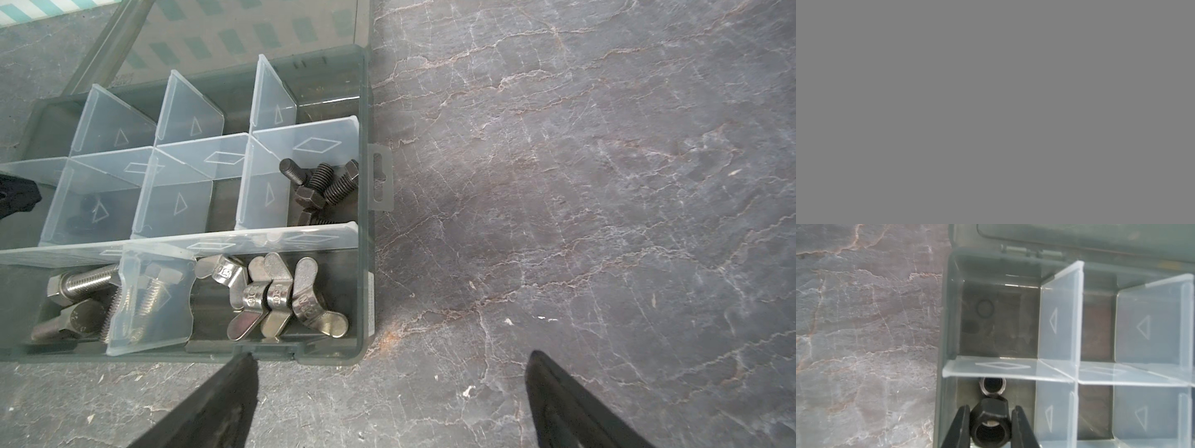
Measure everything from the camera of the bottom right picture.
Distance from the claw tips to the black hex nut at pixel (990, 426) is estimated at 0.007 meters.
